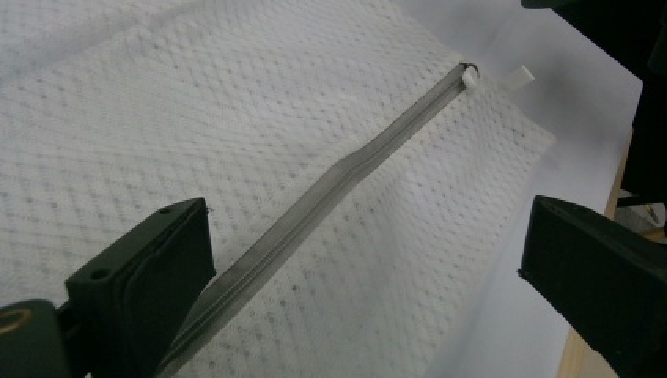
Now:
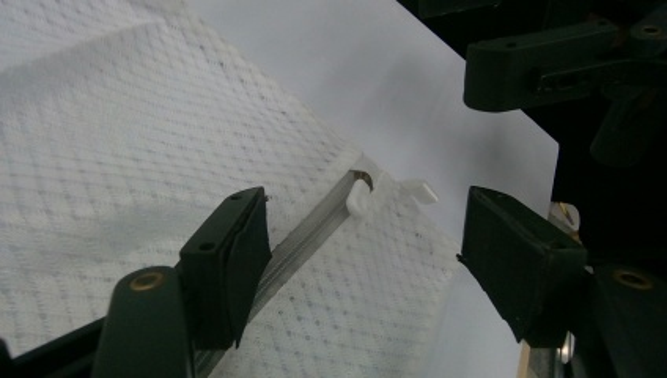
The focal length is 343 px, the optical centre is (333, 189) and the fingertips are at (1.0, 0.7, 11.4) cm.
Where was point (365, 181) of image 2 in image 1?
[474, 68]
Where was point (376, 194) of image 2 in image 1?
[482, 81]
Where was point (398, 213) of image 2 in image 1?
[497, 101]
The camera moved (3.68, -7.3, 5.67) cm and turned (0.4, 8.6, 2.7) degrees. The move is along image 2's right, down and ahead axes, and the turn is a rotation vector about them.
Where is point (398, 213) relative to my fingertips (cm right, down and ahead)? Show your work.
In image 1: (497, 101)
Lens distortion: small
Corrected for the turn = (497, 101) rotated by (-0.4, -8.6, -2.7) degrees = (433, 102)
Parallax in y = 102 - 213 = -111 px
Pixels from centre = 102 - 189 = -87 px
Depth = (focal length * move down - pixels from centre * move ahead) / parallax = (343 * (-7.3) - (-87) * 5.67) / (-111) = (-2503.9 - (-493.29)) / (-111) = -2010.61 / (-111) = 18.1 cm
Right of the camera = (x - centre x) * depth / focal length = (398 - 333) * 18.1 / 343 = 3.4 cm
Down from the camera = (y - centre y) * depth / focal length = (213 - 189) * 18.1 / 343 = 1.3 cm
From the fingertips = (right, down, depth) - fingertips = (3.4, 1.3, 18.1) - (1.0, 0.7, 11.4) = (2.4, 0.6, 6.7) cm
Between the fingers? no
